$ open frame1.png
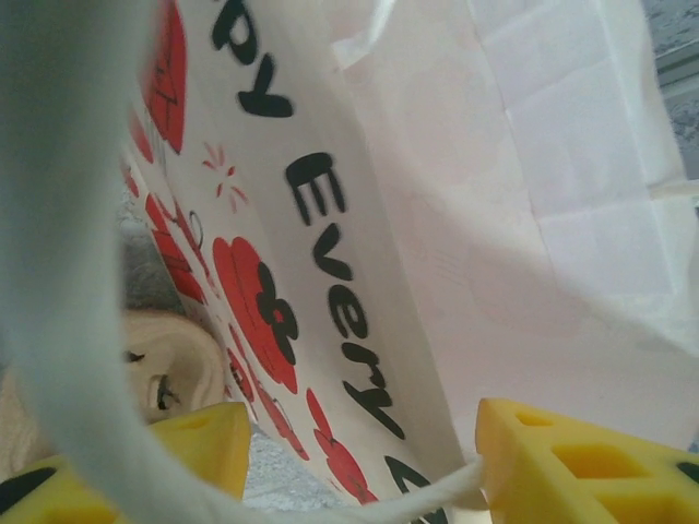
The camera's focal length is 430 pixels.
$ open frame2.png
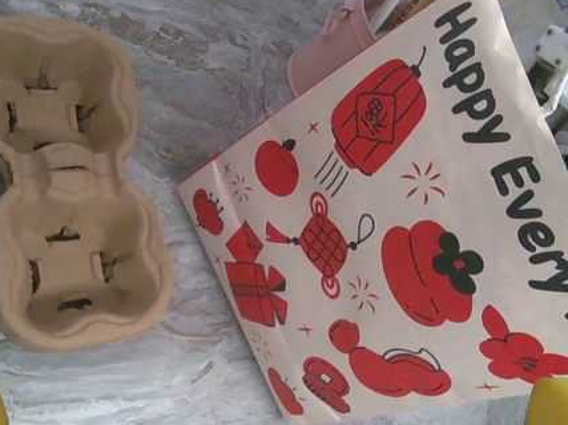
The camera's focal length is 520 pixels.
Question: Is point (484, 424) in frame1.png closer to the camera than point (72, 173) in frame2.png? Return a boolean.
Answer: True

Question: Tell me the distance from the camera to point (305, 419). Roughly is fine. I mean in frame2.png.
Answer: 39 cm.

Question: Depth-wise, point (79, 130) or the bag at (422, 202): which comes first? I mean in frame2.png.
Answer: The bag at (422, 202).

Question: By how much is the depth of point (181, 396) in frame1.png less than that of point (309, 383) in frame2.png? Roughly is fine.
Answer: 11 cm.

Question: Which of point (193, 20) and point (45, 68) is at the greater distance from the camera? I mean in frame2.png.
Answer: Point (193, 20).

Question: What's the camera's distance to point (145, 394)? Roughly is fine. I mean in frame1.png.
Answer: 27 cm.

